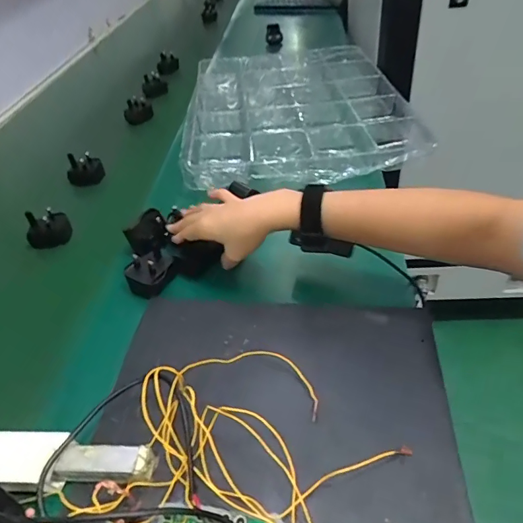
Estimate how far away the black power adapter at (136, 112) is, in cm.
85.9
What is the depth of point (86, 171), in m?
0.683
